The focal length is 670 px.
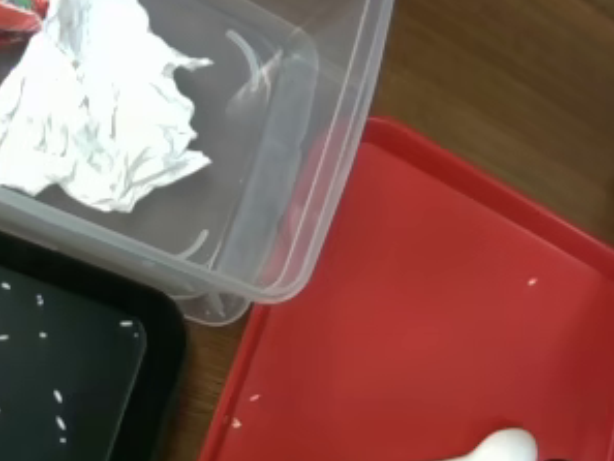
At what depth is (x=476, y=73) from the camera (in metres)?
0.490

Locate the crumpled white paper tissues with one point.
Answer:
(89, 102)

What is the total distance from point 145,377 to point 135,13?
194 millimetres

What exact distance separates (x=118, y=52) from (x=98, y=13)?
0.024 metres

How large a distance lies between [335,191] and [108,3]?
165 mm

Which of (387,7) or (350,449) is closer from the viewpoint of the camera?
(387,7)

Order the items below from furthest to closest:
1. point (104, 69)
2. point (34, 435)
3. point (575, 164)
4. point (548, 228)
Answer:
point (575, 164) → point (548, 228) → point (104, 69) → point (34, 435)

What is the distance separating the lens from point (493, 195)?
463mm

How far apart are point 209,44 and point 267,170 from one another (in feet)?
0.266

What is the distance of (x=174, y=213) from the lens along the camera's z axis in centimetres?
36.3

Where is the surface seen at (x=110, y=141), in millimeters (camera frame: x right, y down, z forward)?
(-101, -46, 337)

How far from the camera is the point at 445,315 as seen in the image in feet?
1.434

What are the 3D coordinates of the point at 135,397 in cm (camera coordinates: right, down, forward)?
(-8.9, 8.6, 33.5)

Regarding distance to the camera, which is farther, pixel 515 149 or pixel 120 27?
pixel 515 149

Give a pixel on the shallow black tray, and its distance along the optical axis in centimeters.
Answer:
[89,410], 32.5 centimeters

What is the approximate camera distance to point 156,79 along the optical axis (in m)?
0.352

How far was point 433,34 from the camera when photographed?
478mm

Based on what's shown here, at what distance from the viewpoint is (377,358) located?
1.339 ft

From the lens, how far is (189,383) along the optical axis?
1.156ft

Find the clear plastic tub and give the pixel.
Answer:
[360,11]
